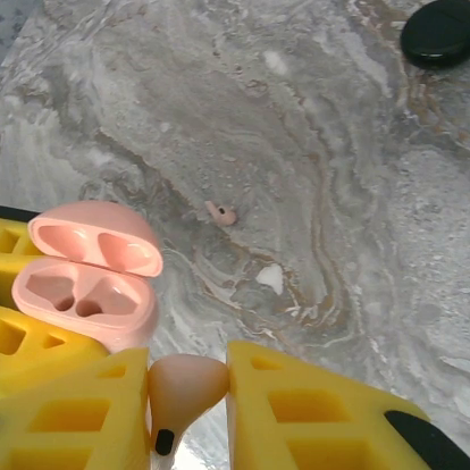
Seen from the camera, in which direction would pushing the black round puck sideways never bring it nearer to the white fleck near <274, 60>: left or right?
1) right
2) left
1
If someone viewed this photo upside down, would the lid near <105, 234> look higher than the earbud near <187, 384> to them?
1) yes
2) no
2
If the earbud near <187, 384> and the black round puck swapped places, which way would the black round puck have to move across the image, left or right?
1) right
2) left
2
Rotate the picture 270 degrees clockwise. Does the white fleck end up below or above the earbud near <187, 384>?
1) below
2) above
2
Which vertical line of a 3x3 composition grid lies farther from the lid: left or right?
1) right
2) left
1
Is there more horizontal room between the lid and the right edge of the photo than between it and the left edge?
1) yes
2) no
1
